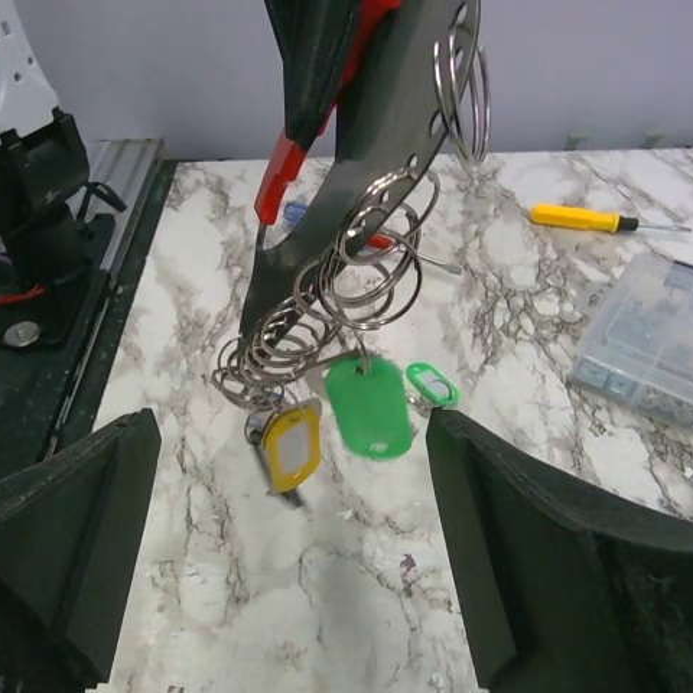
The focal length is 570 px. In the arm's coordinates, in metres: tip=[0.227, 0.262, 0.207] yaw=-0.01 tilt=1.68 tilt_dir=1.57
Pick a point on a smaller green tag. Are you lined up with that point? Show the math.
Smaller green tag: at (430, 384)
Where the gripper would land if lowered straight down: (296, 672)
Gap right in the image ≈ 0.095 m
Gap up in the image ≈ 0.194 m
Image right, in the arm's axes = (cos(yaw), sin(yaw)) = (cos(-0.01), sin(-0.01)) = (1.000, -0.010)
Image up, in the arm's axes = (-sin(yaw), cos(yaw)) = (0.010, 1.000)
Move = gap right × image right + gap up × image up = 0.095 × (1.000, -0.010) + 0.194 × (0.010, 1.000) = (0.097, 0.193) m
New position = tip + move = (0.227, 0.262) + (0.097, 0.193) = (0.324, 0.455) m
Length of the move = √(0.097² + 0.193²) = 0.216 m
Lined up (within 0.02 m)? 0.216 ≥ 0.02, so no
